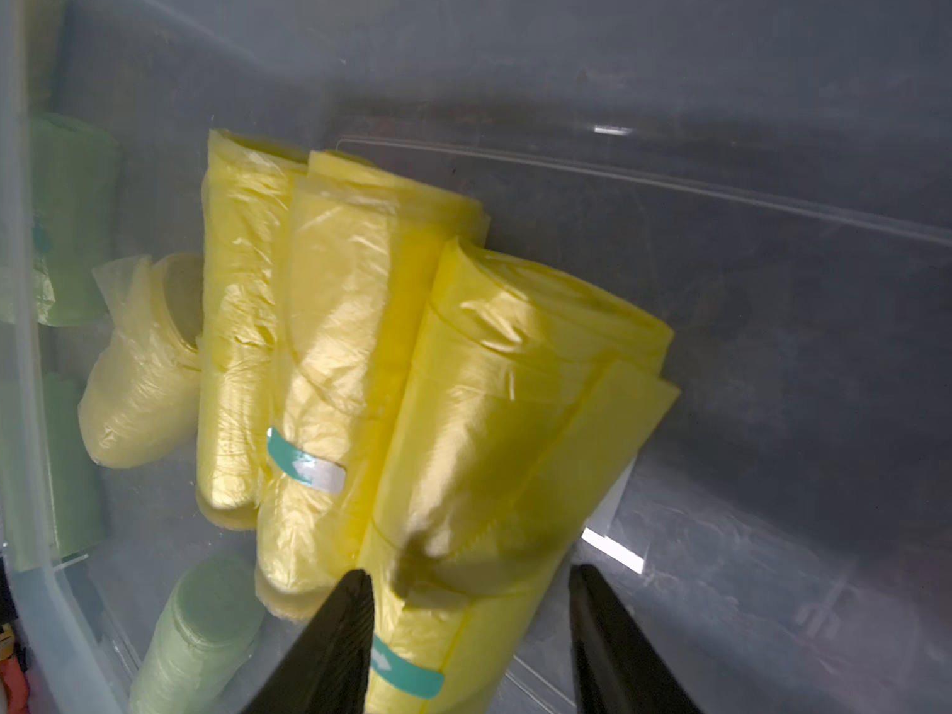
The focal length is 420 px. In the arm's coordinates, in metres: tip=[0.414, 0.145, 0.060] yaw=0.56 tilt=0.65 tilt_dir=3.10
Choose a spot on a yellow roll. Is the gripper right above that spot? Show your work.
Yellow roll: pixel (138, 409)
Going straight down, the gripper lands at: (470, 603)
Offset right in the image: about -0.194 m
Offset up in the image: about 0.016 m
Image right, in the arm's axes = (cos(yaw), sin(yaw)) = (cos(0.56), sin(0.56)) = (0.847, 0.531)
Image up, in the arm's axes = (-sin(yaw), cos(yaw)) = (-0.531, 0.847)
Move = offset right * image right + offset up * image up = -0.194 * (0.847, 0.531) + 0.016 * (-0.531, 0.847) = (-0.173, -0.089) m
Target = tip + move = (0.414, 0.145) + (-0.173, -0.089) = (0.241, 0.056) m
Distance to move = sqrt((-0.173)^2 + (-0.089)^2) = 0.195 m
Lined up (within 0.02 m)? 0.195 >= 0.02, so no
